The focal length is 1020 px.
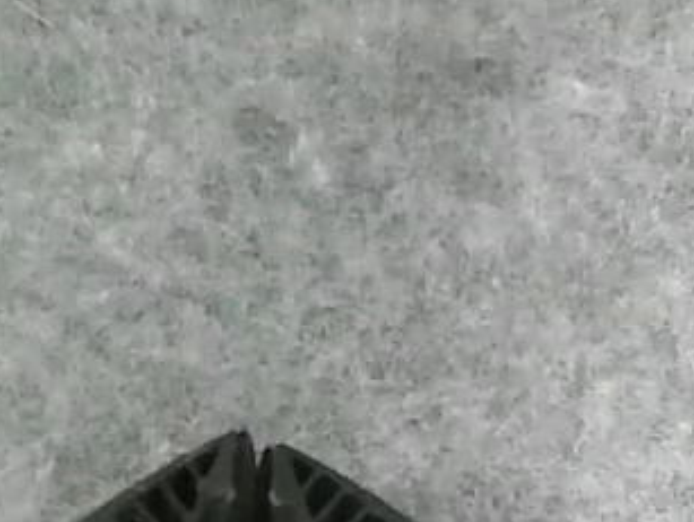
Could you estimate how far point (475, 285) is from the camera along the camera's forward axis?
0.149m

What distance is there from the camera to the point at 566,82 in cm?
15.6

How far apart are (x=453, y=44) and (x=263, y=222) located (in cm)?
3.9

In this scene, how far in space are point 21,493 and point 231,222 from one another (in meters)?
0.045

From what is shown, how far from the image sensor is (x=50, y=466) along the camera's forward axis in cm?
12.8

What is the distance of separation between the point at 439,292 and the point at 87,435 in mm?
53

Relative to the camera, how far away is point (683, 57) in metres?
0.162

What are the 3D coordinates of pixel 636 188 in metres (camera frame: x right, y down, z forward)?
(0.043, -0.011, 0.157)

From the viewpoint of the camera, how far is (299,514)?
10.8 cm

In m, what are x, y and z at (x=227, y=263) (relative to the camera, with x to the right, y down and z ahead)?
(-0.016, 0.000, 0.139)

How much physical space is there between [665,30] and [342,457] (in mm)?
82

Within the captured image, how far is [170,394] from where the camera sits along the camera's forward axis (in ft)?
0.443

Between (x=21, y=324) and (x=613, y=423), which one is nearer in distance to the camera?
(x=21, y=324)

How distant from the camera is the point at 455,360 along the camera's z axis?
14.6 centimetres

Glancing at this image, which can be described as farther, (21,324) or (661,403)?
(661,403)

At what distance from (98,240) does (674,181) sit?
0.284ft

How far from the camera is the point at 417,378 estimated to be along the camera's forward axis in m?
0.145

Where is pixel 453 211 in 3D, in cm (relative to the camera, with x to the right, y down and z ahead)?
(1.5, -0.7, 14.9)

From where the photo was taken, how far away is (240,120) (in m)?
0.142

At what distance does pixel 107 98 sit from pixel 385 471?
6.3 cm
